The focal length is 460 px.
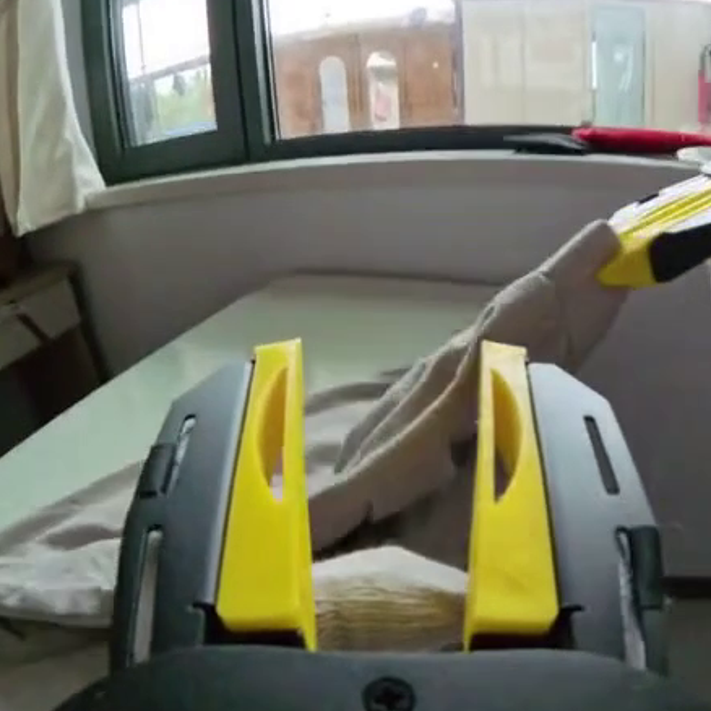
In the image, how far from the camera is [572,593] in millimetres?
60

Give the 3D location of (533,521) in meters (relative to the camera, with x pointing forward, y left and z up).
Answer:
(0.071, -0.030, -0.029)

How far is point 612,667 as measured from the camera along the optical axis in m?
0.044

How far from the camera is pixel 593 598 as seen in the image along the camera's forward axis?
0.059 meters

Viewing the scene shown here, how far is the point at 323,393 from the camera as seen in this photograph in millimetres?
455

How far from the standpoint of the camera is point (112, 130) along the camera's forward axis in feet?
4.115

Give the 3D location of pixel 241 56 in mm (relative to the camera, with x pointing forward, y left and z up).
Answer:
(1006, 311, 757)

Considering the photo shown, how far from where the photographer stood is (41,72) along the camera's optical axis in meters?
0.801

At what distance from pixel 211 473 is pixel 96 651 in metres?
0.290

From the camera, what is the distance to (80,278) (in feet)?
3.842

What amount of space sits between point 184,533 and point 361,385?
389 millimetres

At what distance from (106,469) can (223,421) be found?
0.413 meters

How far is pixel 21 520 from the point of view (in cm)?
35.1

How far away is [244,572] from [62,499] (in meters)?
0.412

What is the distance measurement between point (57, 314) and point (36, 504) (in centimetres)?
95.7

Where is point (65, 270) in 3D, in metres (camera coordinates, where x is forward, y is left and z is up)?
(1.126, 0.812, 0.229)

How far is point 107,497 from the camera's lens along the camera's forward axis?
0.371 metres
